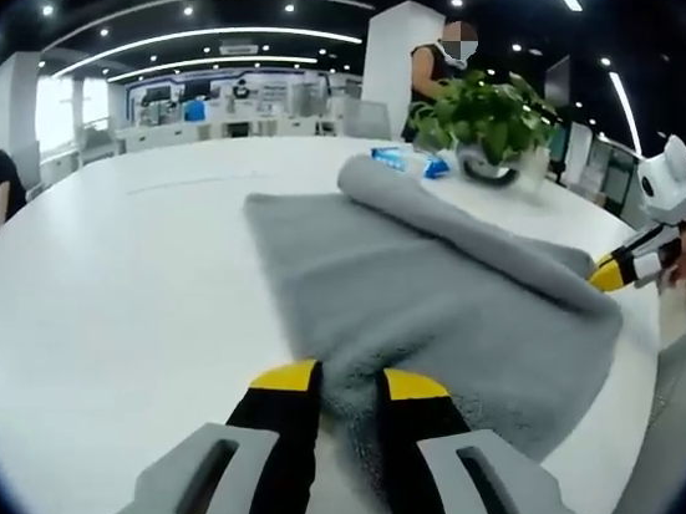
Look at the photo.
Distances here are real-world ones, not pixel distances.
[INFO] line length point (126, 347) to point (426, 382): 6.3 in
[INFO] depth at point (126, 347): 4.2 in
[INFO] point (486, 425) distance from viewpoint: 3.7 in
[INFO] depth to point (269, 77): 187.9 in
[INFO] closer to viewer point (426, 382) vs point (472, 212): point (426, 382)
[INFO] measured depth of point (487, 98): 18.2 in
